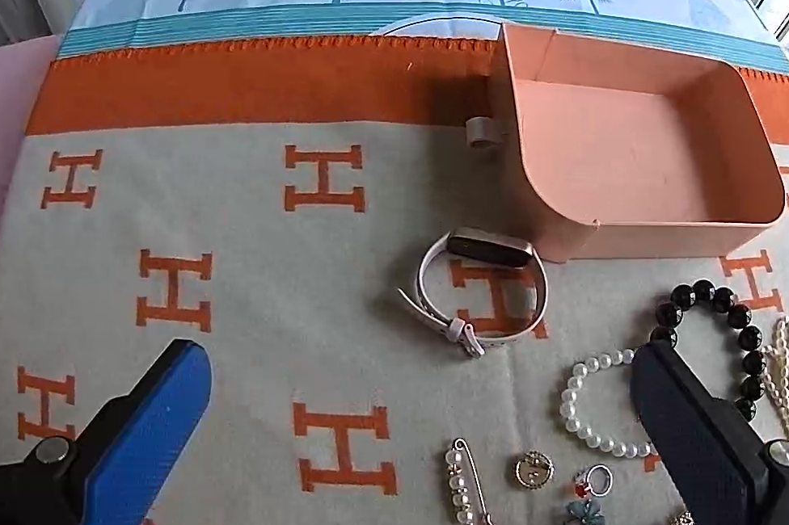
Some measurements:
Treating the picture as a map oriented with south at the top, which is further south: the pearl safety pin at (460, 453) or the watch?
The watch
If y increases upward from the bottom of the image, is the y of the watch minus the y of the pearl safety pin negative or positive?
Positive
